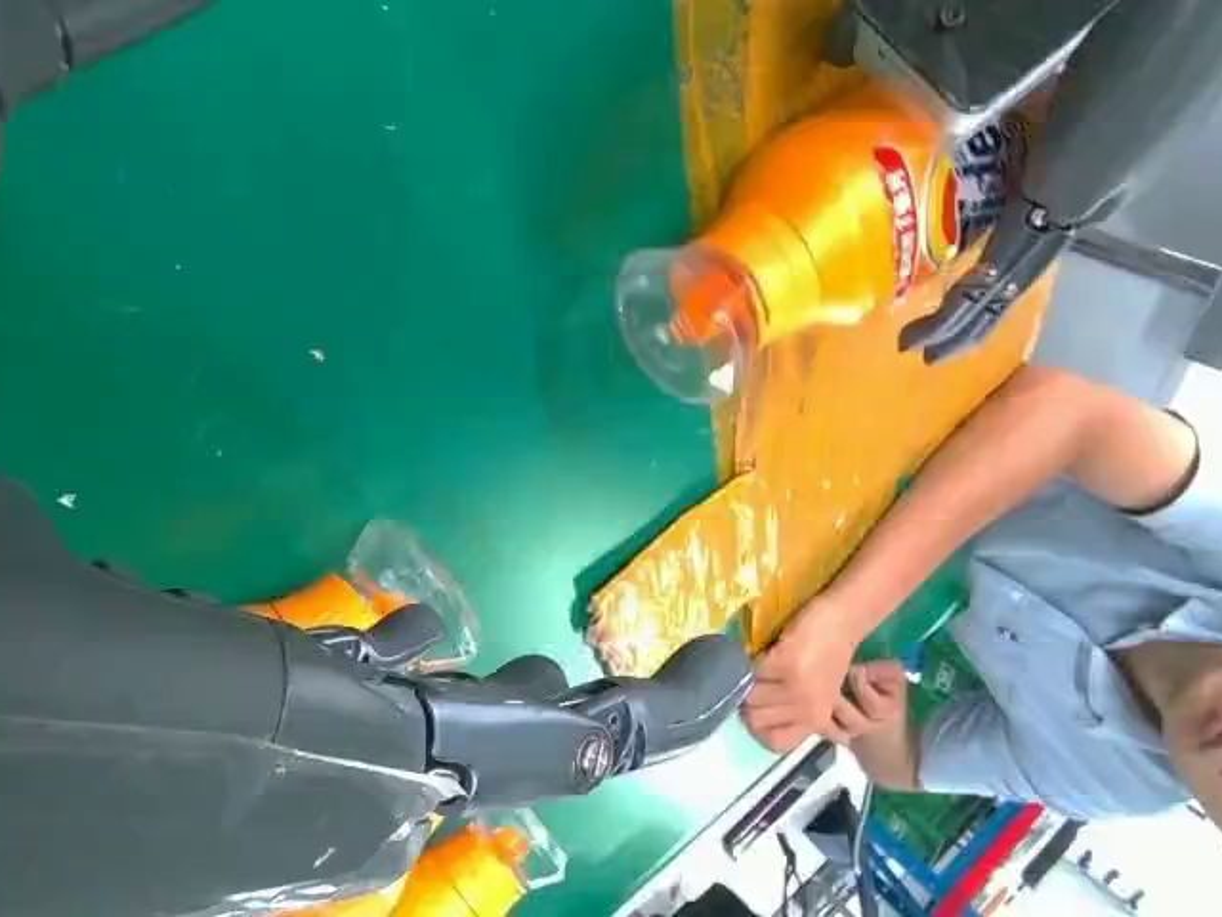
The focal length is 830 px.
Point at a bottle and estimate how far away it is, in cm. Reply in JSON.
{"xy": [860, 201], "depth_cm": 30.6}
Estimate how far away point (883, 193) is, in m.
0.31
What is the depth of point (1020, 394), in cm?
61.9
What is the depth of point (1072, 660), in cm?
71.6
